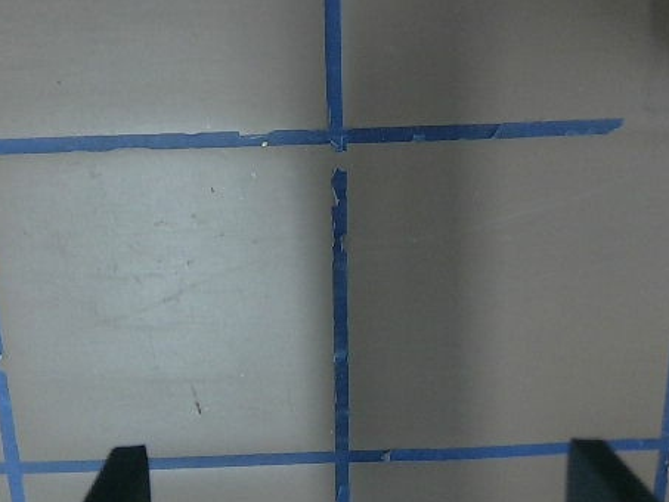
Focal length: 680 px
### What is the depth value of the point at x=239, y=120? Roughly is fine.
43 cm

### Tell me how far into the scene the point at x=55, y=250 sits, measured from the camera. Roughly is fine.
45 cm

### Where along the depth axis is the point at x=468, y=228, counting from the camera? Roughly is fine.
47 cm

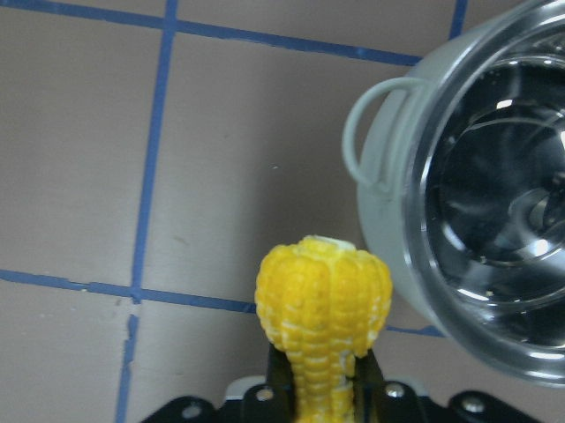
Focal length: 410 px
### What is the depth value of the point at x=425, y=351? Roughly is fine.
39 cm

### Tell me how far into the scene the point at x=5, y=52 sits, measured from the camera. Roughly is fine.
35 cm

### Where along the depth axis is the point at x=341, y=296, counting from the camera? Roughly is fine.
12 cm

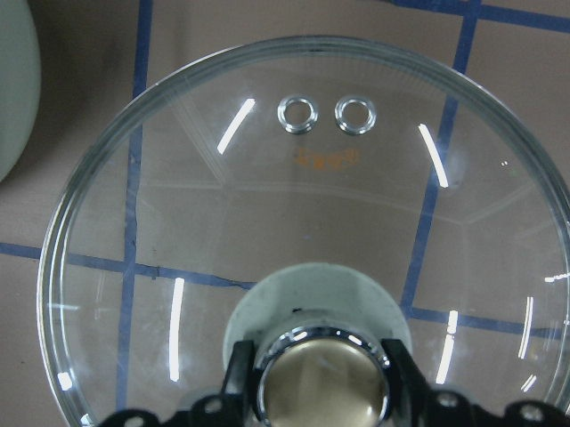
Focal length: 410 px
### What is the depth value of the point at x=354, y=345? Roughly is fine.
13 cm

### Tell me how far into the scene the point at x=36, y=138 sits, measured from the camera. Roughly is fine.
33 cm

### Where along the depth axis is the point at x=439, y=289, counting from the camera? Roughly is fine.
35 cm

